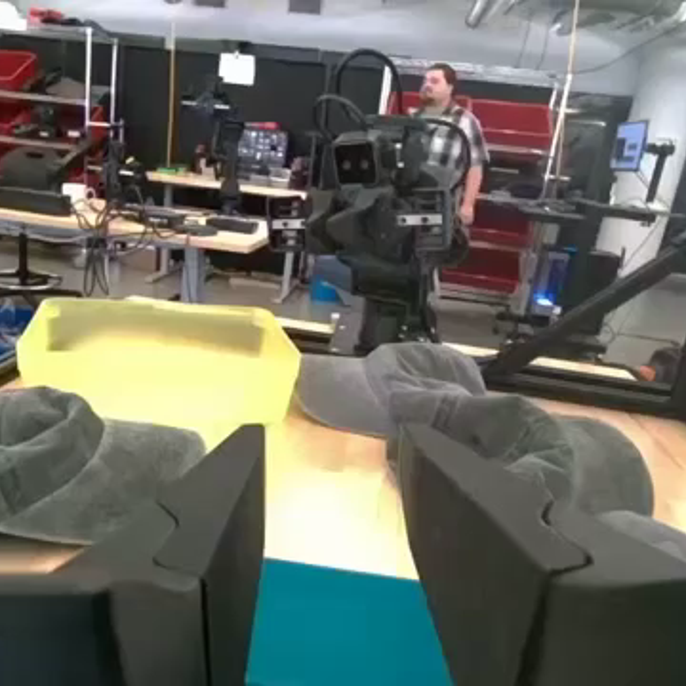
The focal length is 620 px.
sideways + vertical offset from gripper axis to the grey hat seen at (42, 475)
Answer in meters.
0.157m to the left, 0.147m down
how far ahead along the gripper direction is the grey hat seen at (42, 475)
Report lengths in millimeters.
234mm
